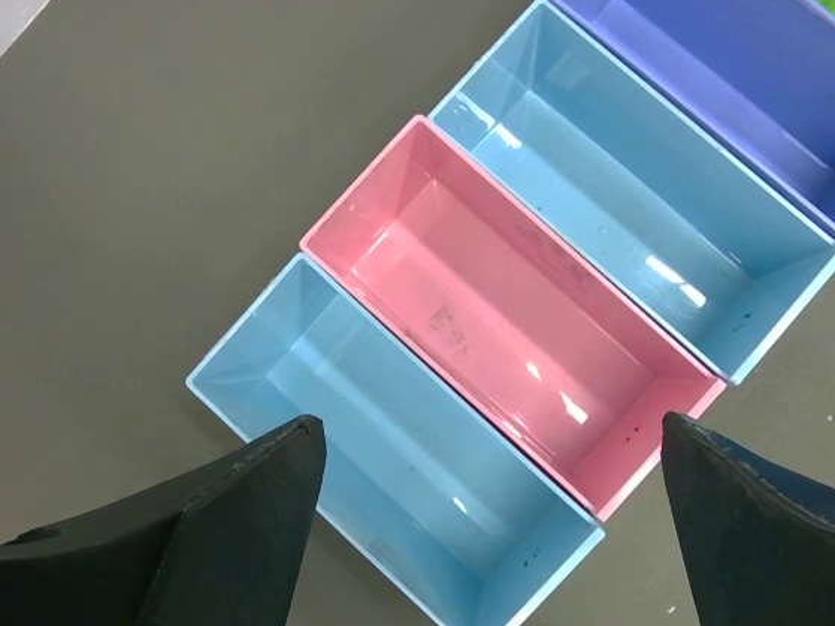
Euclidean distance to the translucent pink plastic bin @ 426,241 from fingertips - 0.179m.
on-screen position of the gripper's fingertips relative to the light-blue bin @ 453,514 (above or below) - Above.
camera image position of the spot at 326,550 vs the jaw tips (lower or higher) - Lower.
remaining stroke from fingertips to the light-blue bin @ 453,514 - 0.051m.
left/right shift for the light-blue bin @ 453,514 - Left by 0.018m.
